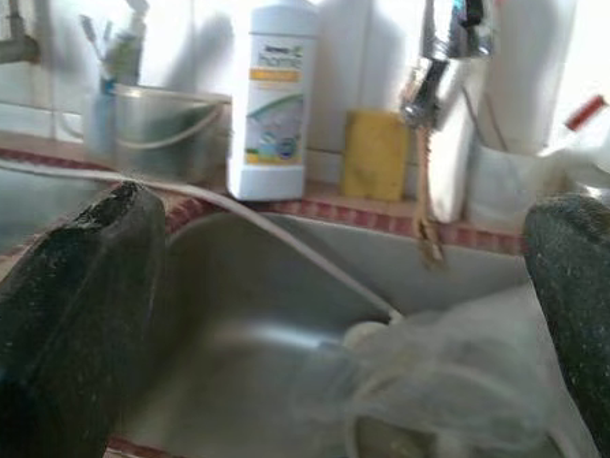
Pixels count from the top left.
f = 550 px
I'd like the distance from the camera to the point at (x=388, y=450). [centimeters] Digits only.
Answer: 45.5
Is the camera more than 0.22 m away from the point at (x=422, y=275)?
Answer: yes
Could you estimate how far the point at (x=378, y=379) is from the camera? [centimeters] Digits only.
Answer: 46.2
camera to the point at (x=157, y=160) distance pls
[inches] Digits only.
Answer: 20.7
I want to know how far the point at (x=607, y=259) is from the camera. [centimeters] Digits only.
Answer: 7.7
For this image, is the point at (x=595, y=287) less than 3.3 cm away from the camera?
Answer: no
